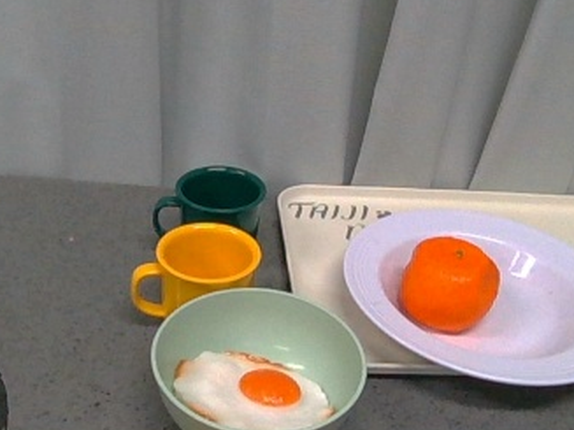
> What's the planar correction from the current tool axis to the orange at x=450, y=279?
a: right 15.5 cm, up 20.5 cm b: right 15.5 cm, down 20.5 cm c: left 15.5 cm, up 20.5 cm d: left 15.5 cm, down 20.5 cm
b: right 15.5 cm, down 20.5 cm
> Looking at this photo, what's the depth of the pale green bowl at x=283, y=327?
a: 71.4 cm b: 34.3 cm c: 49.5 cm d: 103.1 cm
c: 49.5 cm
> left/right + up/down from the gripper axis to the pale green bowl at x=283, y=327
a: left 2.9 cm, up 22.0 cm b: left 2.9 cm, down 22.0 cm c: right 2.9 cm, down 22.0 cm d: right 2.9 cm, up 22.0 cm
c: right 2.9 cm, down 22.0 cm
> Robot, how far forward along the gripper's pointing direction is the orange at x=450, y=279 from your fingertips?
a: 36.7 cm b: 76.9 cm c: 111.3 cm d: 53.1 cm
a: 36.7 cm
